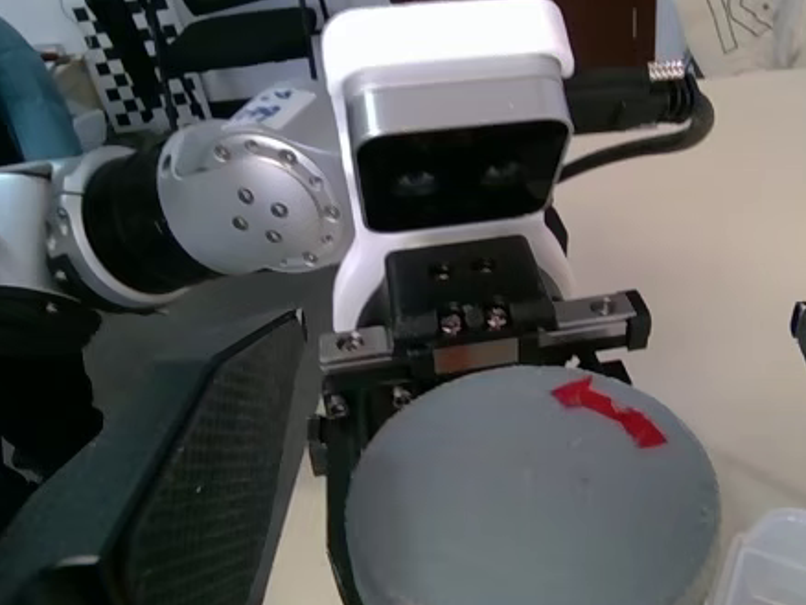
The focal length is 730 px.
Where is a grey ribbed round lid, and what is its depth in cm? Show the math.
Location: (530, 547)
Endpoints: (348, 533), (716, 533)
Apparent size = 716 - 348 = 368 px
True size ~ 4.5 cm
Distance = focal length * true size / apparent size = 730 * 4.5 / 368 = 8.9 cm
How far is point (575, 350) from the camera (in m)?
0.17
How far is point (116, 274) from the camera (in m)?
0.28
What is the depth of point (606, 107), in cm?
15.6
